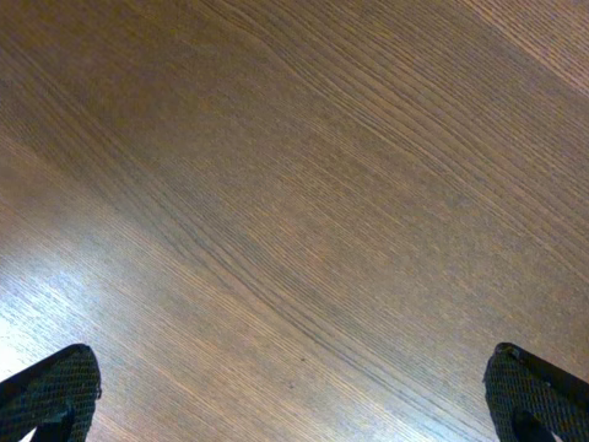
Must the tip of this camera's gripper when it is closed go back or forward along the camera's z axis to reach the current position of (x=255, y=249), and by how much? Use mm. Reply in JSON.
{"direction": "forward", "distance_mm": 225}

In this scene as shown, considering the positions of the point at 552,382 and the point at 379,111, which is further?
the point at 379,111

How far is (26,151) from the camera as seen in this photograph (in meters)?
0.330

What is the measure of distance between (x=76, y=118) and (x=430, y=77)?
0.908 feet

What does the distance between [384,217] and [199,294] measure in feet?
0.534

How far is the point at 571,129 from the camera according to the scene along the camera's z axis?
28.0 cm

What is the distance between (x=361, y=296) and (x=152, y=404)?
210mm

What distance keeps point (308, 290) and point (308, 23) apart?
0.662 ft

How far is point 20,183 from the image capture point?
33.5 cm

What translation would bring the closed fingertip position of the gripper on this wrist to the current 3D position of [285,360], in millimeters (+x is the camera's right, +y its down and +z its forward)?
(-7, 82, 236)

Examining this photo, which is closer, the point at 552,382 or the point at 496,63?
the point at 552,382

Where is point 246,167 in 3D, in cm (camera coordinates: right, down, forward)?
(-3.8, -4.1, 31.1)

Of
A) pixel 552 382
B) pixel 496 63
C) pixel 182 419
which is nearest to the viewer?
pixel 552 382

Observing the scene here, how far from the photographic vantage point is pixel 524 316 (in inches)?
11.96

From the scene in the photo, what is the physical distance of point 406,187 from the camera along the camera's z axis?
11.79 inches

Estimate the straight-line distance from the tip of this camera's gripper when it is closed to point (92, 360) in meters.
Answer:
0.048

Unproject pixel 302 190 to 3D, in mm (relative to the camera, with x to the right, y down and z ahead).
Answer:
(6, -23, 309)

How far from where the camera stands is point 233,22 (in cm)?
29.7

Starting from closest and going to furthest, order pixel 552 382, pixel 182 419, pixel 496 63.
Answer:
pixel 552 382 < pixel 496 63 < pixel 182 419

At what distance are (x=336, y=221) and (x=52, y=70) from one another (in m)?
0.257

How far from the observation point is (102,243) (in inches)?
13.17

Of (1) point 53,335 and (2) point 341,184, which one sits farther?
(1) point 53,335

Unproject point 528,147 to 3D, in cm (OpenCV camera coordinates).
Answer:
(16.9, -5.3, 28.5)

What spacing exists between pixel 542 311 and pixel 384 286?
12.2 centimetres

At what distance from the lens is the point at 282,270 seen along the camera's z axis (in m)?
0.320

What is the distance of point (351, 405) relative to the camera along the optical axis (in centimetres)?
33.1

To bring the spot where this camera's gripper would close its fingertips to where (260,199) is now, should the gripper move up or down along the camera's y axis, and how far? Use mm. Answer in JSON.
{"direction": "up", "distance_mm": 51}
